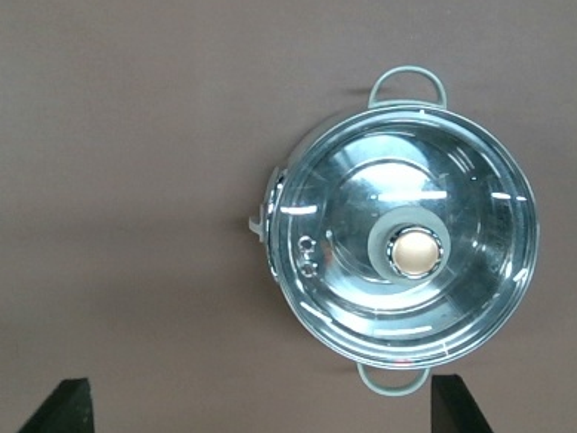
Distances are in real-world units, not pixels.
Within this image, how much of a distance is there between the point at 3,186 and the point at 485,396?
602mm

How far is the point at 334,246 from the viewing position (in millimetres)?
592

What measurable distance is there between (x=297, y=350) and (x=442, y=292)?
0.183 metres

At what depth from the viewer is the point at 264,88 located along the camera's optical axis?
62.6 cm

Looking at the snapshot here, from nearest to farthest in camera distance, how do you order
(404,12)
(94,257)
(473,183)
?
1. (473,183)
2. (404,12)
3. (94,257)

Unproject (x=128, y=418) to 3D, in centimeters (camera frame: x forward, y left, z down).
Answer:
(68.8, 18.6, 23.5)

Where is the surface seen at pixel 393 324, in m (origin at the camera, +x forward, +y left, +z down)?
(0.579, -0.105, 0.107)

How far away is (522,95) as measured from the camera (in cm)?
62.1

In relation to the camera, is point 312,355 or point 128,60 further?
point 312,355

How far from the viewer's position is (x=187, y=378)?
679 millimetres

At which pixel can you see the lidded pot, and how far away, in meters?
(402, 249), 0.468 meters

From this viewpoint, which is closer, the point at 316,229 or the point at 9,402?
the point at 316,229

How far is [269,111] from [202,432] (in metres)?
0.380

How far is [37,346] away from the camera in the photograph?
0.677m

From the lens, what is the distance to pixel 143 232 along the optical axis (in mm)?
654

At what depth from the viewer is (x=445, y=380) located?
5.70 inches

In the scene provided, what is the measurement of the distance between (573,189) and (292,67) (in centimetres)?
34.2

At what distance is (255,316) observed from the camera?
2.185 ft
